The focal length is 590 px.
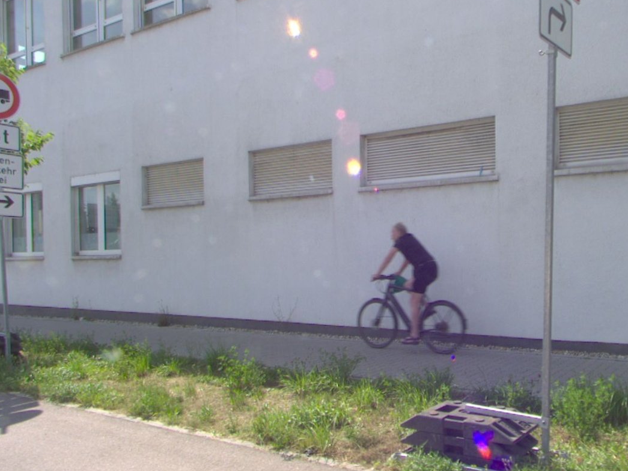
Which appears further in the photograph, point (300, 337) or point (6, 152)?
point (300, 337)

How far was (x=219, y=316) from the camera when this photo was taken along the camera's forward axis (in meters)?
11.9

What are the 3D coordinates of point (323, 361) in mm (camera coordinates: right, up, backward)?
(133, -1539, -7491)

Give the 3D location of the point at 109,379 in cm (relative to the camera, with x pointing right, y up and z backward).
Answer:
(-237, -164, -735)

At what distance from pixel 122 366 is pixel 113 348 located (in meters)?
1.46

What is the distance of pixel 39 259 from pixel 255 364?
35.2ft

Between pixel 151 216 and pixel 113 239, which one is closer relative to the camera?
pixel 151 216

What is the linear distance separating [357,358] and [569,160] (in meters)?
3.86

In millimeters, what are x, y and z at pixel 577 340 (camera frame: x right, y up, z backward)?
(3457, -1322, -7294)

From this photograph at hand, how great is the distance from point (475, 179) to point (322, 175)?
9.89 feet

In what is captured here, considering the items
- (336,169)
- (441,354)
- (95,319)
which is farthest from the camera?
(95,319)

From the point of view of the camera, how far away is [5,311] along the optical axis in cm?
1743

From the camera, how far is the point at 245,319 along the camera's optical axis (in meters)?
11.4

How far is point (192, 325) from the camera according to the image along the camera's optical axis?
1234 cm

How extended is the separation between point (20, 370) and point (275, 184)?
203 inches

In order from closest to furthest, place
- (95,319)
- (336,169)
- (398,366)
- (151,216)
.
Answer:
(398,366), (336,169), (151,216), (95,319)

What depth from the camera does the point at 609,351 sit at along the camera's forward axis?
7050mm

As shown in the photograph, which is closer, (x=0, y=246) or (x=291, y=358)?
(x=291, y=358)

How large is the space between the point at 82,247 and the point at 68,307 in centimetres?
146

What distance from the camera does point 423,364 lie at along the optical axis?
7096 mm

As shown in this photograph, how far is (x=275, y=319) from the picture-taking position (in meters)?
10.9

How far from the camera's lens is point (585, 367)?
254 inches

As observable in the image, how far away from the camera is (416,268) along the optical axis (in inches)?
330
